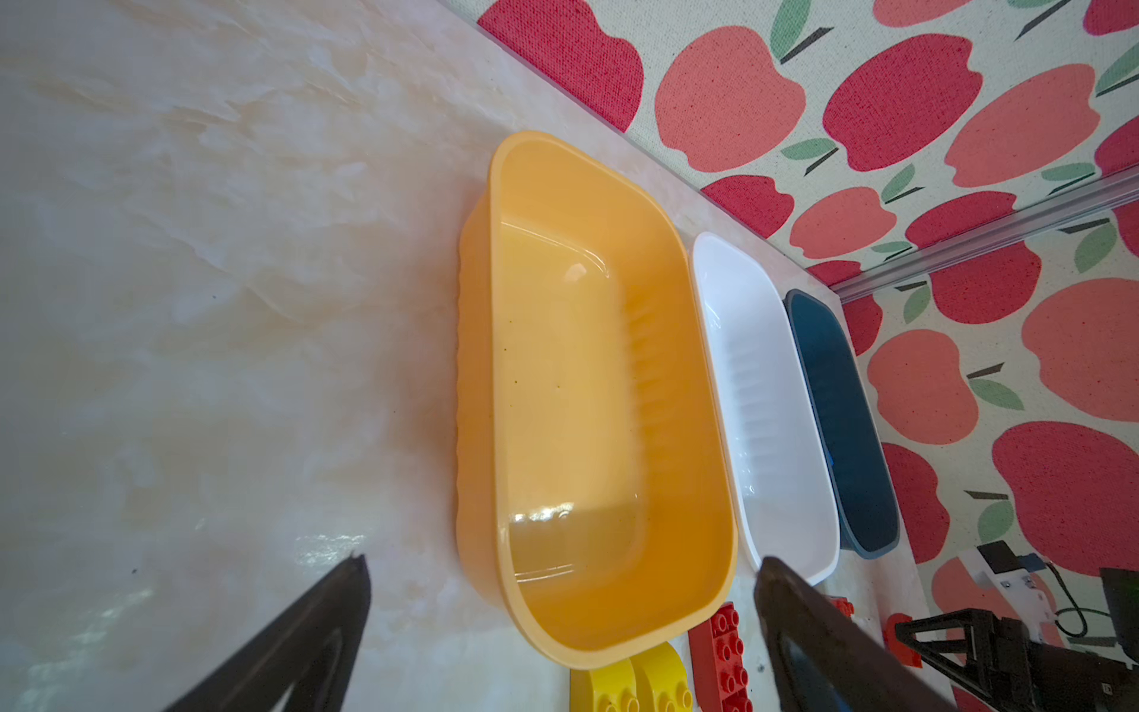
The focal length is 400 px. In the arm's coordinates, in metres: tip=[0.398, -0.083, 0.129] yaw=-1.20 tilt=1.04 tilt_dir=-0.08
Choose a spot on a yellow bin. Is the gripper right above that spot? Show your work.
Yellow bin: pixel (595, 525)
Where the gripper would land: (401, 561)
Offset right in the image ≈ 0.115 m
Offset up in the image ≈ 0.015 m
Image right, in the arm's axes = (cos(yaw), sin(yaw)) = (cos(-1.20), sin(-1.20)) = (0.362, -0.932)
Image up, in the arm's axes = (-sin(yaw), cos(yaw)) = (0.932, 0.362)
Move = offset right × image right + offset up × image up = 0.115 × (0.362, -0.932) + 0.015 × (0.932, 0.362) = (0.056, -0.102) m
New position = tip + move = (0.398, -0.083) + (0.056, -0.102) = (0.454, -0.185) m
Distance to move = √(0.056² + (-0.102)²) = 0.116 m
Lined up (within 0.02 m)? 0.116 ≥ 0.02, so no
